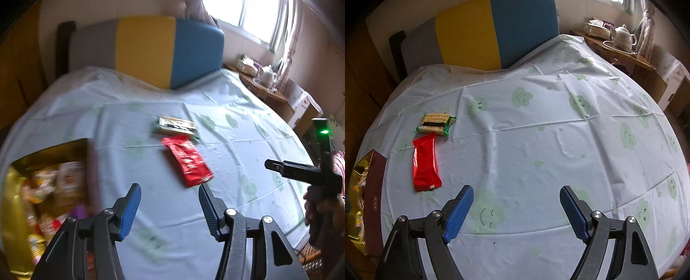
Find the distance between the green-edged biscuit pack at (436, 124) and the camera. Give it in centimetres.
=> 24.1 centimeters
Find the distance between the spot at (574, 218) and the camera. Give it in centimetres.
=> 7.9 centimeters
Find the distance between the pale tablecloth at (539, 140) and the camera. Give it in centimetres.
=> 21.3 centimeters
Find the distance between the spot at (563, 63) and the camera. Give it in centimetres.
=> 46.4 centimeters
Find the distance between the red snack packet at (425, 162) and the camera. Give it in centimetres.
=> 20.2 centimeters
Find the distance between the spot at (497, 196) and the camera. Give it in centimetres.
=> 17.7 centimeters
